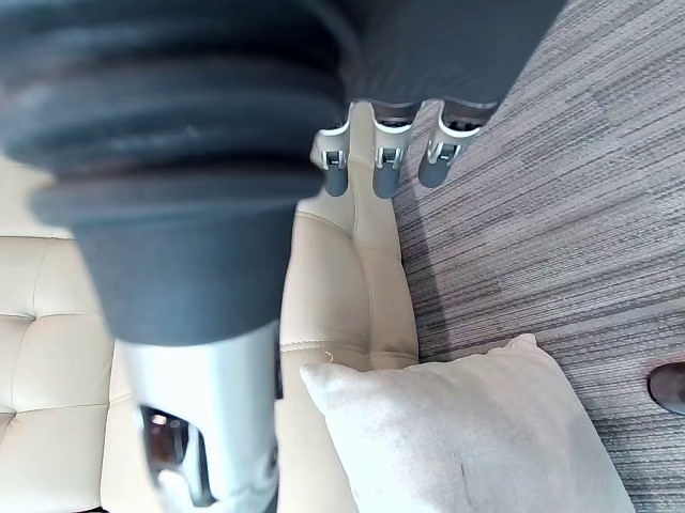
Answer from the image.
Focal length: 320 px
Prompt: Depth of the white cushion @ (472, 438) from the viewer (millimetres)? Digits only.
Response: 281

Prompt: the depth at the spot at (550, 269) (millimetres)? Digits only.
Response: 515

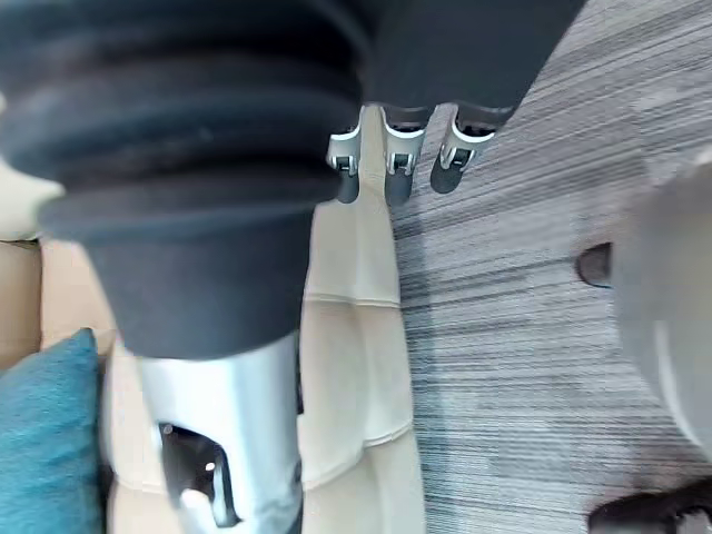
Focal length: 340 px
Prompt: Depth of the spot at (190, 362) from the viewer (millimetres)? Digits only.
Response: 65

Prompt: the depth at the blue cushion @ (46, 445) (millimetres)? Digits only.
Response: 398

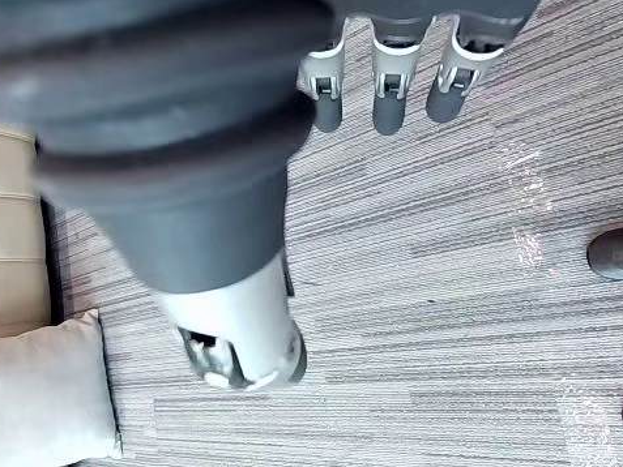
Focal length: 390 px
Prompt: Depth of the spot at (193, 162) from the viewer (millimetres)? Digits only.
Response: 72

Prompt: the depth at the white cushion @ (16, 408) (millimetres)? Digits only.
Response: 983

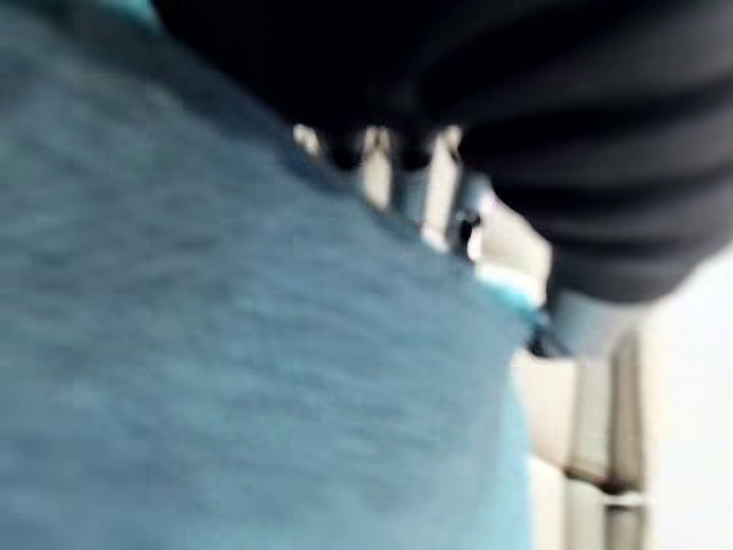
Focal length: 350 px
Prompt: Depth of the spot at (48, 70) from the viewer (millimetres)? Digits only.
Response: 67

Prompt: the depth at the blue cushion @ (229, 378) (millimetres)? Digits only.
Response: 57

